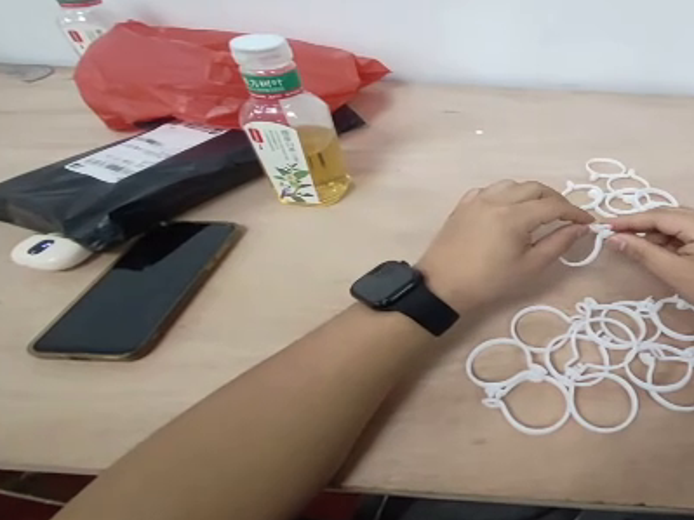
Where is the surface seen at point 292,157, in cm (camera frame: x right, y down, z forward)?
(-4.5, -11.6, 48.6)

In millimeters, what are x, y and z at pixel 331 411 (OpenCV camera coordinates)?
(-2, 104, 333)

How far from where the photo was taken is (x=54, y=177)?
610 mm

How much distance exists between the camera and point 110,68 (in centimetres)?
62.1

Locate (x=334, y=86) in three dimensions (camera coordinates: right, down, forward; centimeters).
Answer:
(-1.8, -25.6, 60.6)

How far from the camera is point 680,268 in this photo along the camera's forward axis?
1.040 feet

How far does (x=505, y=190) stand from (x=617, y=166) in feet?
0.735

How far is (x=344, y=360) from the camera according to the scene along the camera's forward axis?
339 mm

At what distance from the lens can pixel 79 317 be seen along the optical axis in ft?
1.618

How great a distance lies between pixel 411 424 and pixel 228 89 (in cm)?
44.0

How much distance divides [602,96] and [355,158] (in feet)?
1.158

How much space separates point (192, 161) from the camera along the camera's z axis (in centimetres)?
56.9

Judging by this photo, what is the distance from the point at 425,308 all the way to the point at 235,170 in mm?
311

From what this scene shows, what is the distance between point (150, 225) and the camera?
0.556m

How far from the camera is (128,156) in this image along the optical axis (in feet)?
1.997

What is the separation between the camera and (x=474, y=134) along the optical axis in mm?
595
